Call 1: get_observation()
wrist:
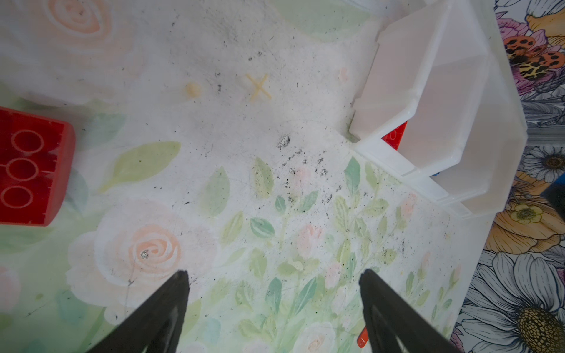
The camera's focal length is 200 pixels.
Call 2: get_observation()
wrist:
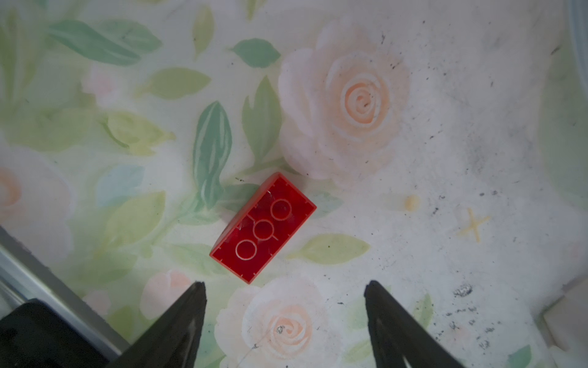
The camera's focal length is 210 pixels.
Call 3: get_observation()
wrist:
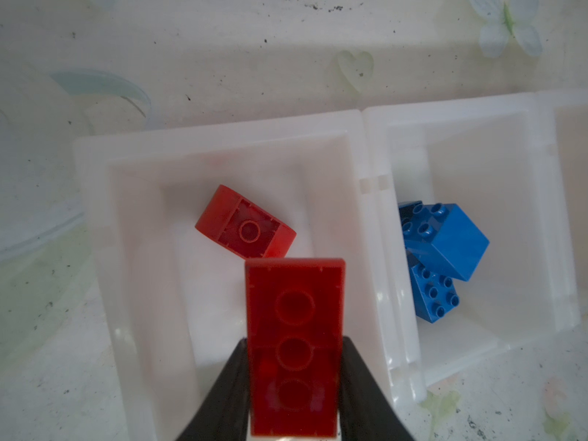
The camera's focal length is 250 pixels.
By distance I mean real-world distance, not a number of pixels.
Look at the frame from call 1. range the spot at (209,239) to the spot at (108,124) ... 4.9 inches.
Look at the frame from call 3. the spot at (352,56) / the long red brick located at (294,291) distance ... 7.9 inches.
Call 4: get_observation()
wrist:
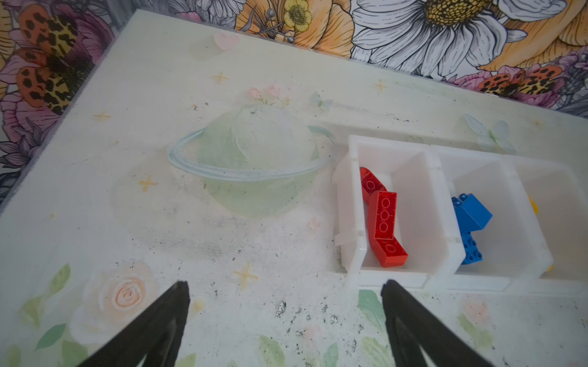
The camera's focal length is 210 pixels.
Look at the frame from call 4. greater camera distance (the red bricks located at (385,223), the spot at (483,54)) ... The spot at (483,54).
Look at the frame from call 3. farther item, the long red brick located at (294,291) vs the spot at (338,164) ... The spot at (338,164).
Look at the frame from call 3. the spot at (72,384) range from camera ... 6.2 inches.
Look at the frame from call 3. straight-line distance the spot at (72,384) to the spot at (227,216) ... 5.3 inches.
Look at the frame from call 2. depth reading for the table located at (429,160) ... 6.0 inches.
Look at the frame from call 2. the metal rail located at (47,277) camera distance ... 5.4 inches.
